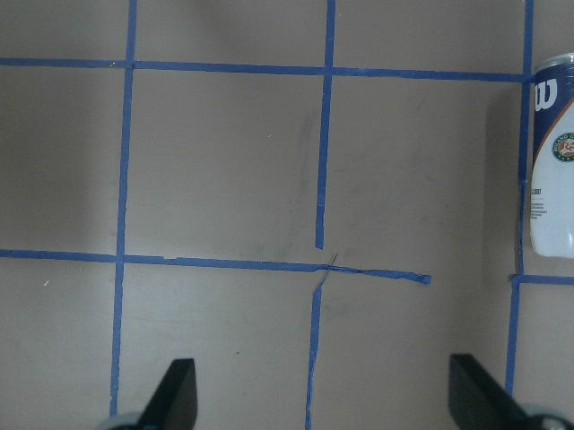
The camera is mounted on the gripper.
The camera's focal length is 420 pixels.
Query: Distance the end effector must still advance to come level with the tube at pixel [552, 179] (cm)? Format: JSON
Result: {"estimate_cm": 29.1}
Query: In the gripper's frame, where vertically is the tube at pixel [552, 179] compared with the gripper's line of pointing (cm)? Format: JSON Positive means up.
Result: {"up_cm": 6.7}
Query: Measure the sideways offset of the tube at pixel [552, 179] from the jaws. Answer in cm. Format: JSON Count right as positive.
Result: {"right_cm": 26.4}
